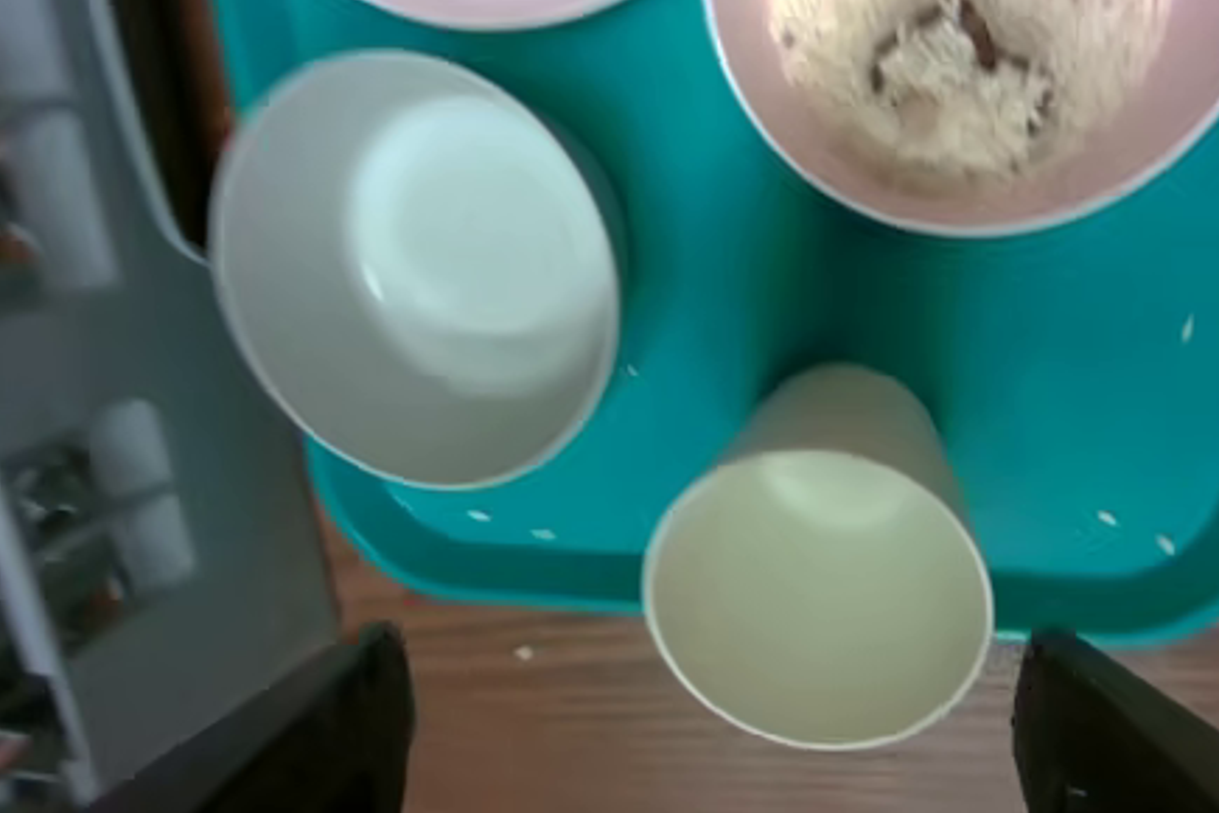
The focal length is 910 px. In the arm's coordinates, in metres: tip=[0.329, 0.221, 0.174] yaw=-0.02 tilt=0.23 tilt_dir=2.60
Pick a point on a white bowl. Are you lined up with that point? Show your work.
White bowl: at (416, 259)
Going straight down, the gripper lands at: (840, 269)
Error right in the image ≈ -0.134 m
Error up in the image ≈ -0.004 m
Image right, in the arm's axes = (cos(yaw), sin(yaw)) = (cos(-0.02), sin(-0.02)) = (1.000, -0.020)
Image up, in the arm's axes = (-sin(yaw), cos(yaw)) = (0.020, 1.000)
Move = error right * image right + error up * image up = -0.134 * (1.000, -0.020) + (-0.004) * (0.020, 1.000) = (-0.134, -0.001) m
Target = tip + move = (0.329, 0.221) + (-0.134, -0.001) = (0.195, 0.220) m
Length of the move = sqrt((-0.134)^2 + (-0.001)^2) = 0.134 m
Lined up (within 0.02 m)? 0.134 >= 0.02, so no
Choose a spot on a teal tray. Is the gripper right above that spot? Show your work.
Teal tray: at (1099, 343)
Going straight down, the gripper lands at: (840, 269)
Error right in the image ≈ 0.073 m
Error up in the image ≈ -0.018 m
Image right, in the arm's axes = (cos(yaw), sin(yaw)) = (cos(-0.02), sin(-0.02)) = (1.000, -0.020)
Image up, in the arm's axes = (-sin(yaw), cos(yaw)) = (0.020, 1.000)
Move = error right * image right + error up * image up = 0.073 * (1.000, -0.020) + (-0.018) * (0.020, 1.000) = (0.073, -0.019) m
Target = tip + move = (0.329, 0.221) + (0.073, -0.019) = (0.402, 0.202) m
Length of the move = sqrt(0.073^2 + (-0.019)^2) = 0.075 m
Lined up (within 0.02 m)? 0.075 >= 0.02, so no
